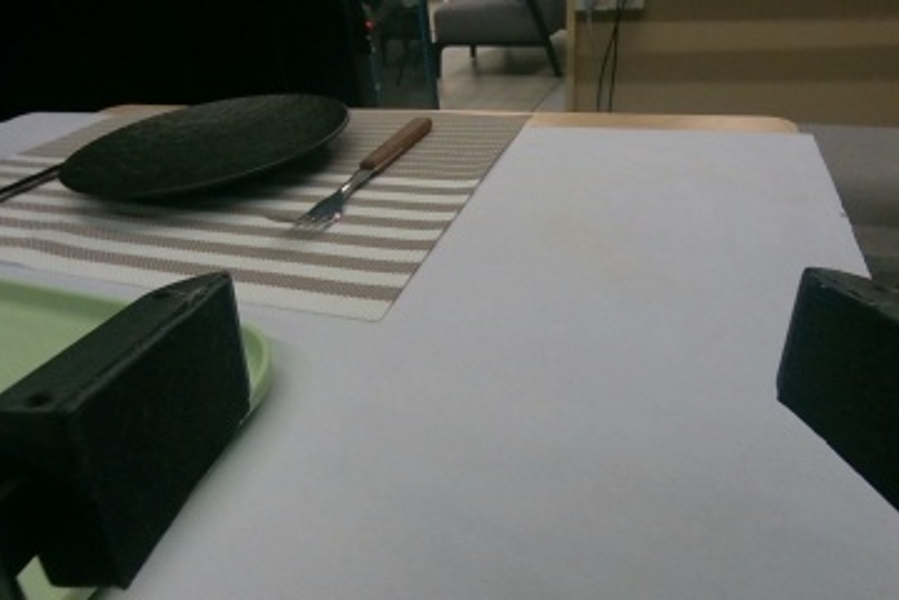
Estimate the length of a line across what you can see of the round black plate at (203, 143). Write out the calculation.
True size ≈ 20.3 cm
Edge pixels: (61, 182), (344, 111)
Size in pixels = √((344 - 61)² + (182 - 111)²) = 292 px
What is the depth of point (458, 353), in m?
0.221
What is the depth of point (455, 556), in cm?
15.1
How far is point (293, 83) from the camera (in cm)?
145.8
